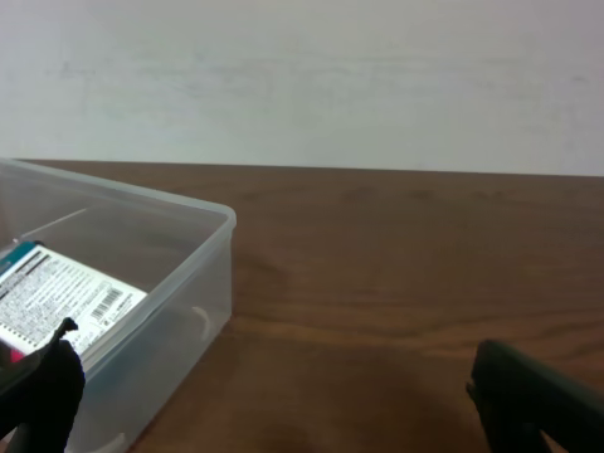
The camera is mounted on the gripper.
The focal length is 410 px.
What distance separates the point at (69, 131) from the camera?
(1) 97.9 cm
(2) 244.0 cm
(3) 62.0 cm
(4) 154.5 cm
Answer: (3)
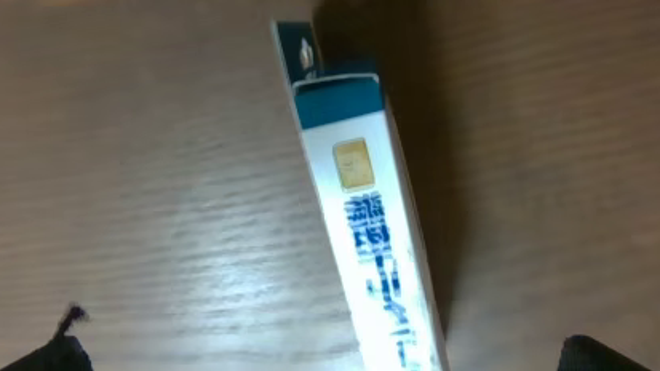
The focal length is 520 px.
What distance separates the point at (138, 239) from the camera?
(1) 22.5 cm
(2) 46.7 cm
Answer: (1)
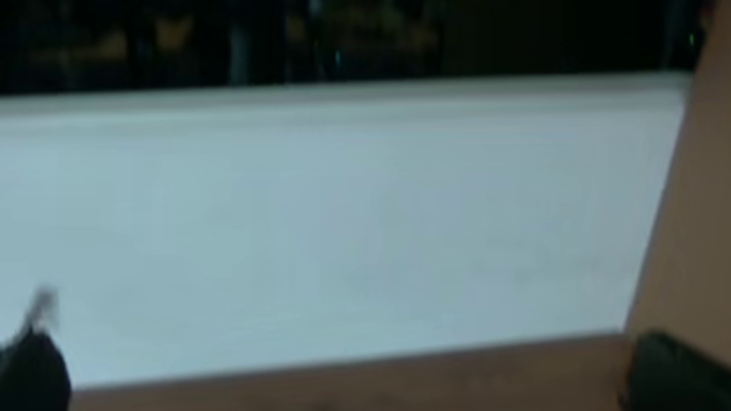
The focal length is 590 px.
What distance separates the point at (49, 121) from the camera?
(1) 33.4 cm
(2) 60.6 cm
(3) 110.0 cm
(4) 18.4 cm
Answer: (2)
